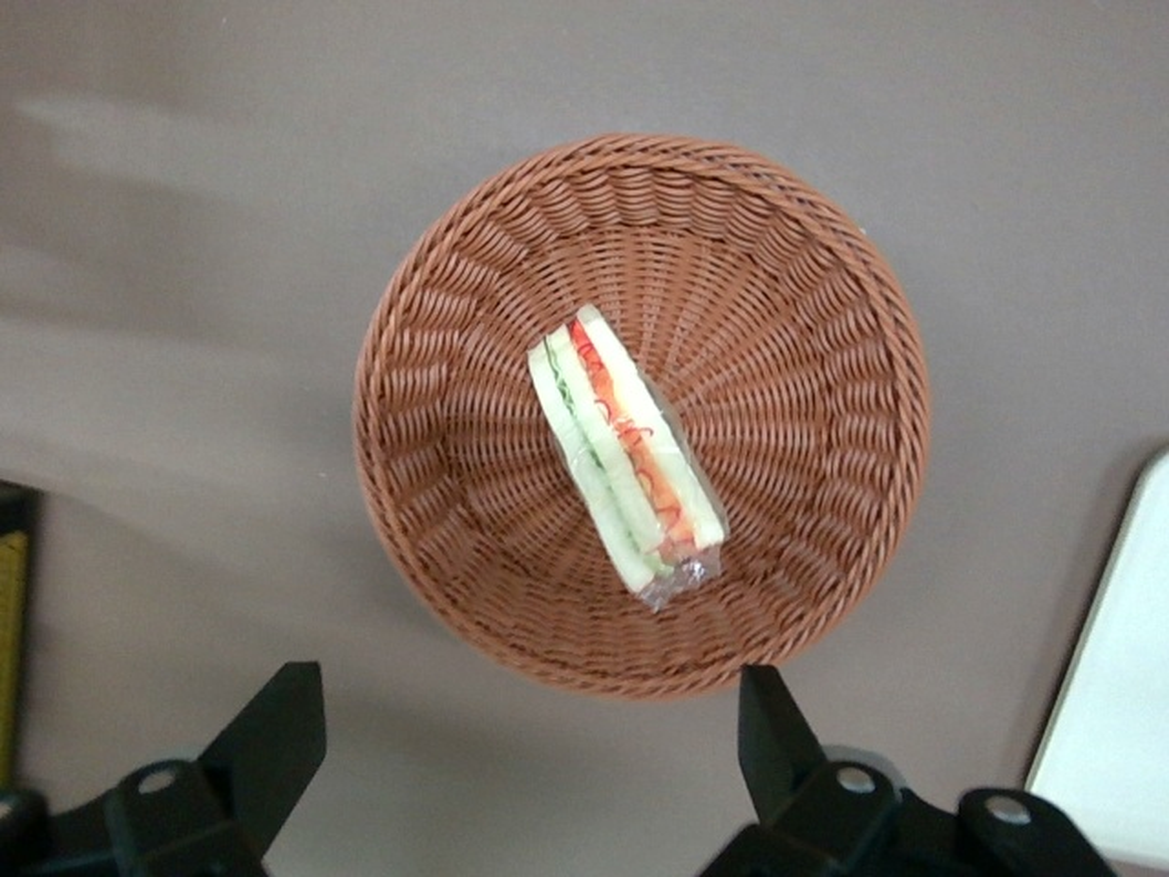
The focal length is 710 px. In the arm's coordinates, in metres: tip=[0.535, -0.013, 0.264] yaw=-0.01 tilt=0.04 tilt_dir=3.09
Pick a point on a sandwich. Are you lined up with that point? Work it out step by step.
Sandwich: at (621, 457)
Where the gripper would land: (575, 506)
Gap right in the picture ≈ 0.021 m
Gap up in the picture ≈ 0.022 m
Picture right, in the arm's axes = (cos(yaw), sin(yaw)) = (cos(-0.01), sin(-0.01)) = (1.000, -0.010)
Picture up, in the arm's axes = (-sin(yaw), cos(yaw)) = (0.010, 1.000)
Move = gap right × picture right + gap up × picture up = 0.021 × (1.000, -0.010) + 0.022 × (0.010, 1.000) = (0.021, 0.022) m
Goal = tip + move = (0.535, -0.013) + (0.021, 0.022) = (0.556, 0.009) m
Distance to move = √(0.021² + 0.022²) = 0.030 m
Lined up (within 0.02 m)? 0.030 ≥ 0.02, so no
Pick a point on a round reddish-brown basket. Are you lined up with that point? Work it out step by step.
Round reddish-brown basket: at (439, 364)
Where the gripper would land: (575, 506)
Gap right in the picture ≈ -0.081 m
Gap up in the picture ≈ 0.060 m
Picture right, in the arm's axes = (cos(yaw), sin(yaw)) = (cos(-0.01), sin(-0.01)) = (1.000, -0.010)
Picture up, in the arm's axes = (-sin(yaw), cos(yaw)) = (0.010, 1.000)
Move = gap right × picture right + gap up × picture up = -0.081 × (1.000, -0.010) + 0.060 × (0.010, 1.000) = (-0.080, 0.061) m
Goal = tip + move = (0.535, -0.013) + (-0.080, 0.061) = (0.455, 0.048) m
Distance to move = √((-0.080)² + 0.061²) = 0.101 m
Lined up (within 0.02 m)? 0.101 ≥ 0.02, so no
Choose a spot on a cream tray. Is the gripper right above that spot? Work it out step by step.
Cream tray: at (1124, 695)
Where the gripper would land: (575, 506)
Gap right in the picture ≈ 0.331 m
Gap up in the picture ≈ -0.148 m
Picture right, in the arm's axes = (cos(yaw), sin(yaw)) = (cos(-0.01), sin(-0.01)) = (1.000, -0.010)
Picture up, in the arm's axes = (-sin(yaw), cos(yaw)) = (0.010, 1.000)
Move = gap right × picture right + gap up × picture up = 0.331 × (1.000, -0.010) + (-0.148) × (0.010, 1.000) = (0.330, -0.151) m
Goal = tip + move = (0.535, -0.013) + (0.330, -0.151) = (0.865, -0.164) m
Distance to move = √(0.330² + (-0.151)²) = 0.363 m
Lined up (within 0.02 m)? 0.363 ≥ 0.02, so no
